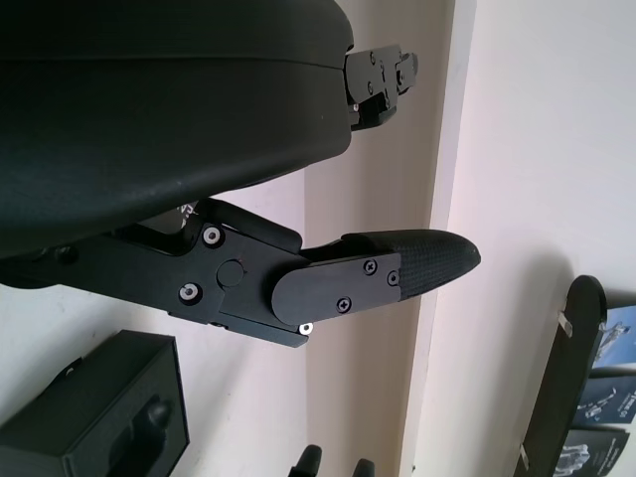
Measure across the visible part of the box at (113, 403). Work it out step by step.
True size ≈ 8.0 cm
Edge pixels: (28, 403), (184, 403)
Size in the image = 184 - 28 = 156 px
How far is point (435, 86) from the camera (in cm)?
55.5
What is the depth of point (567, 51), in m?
0.534
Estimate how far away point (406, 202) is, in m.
0.621
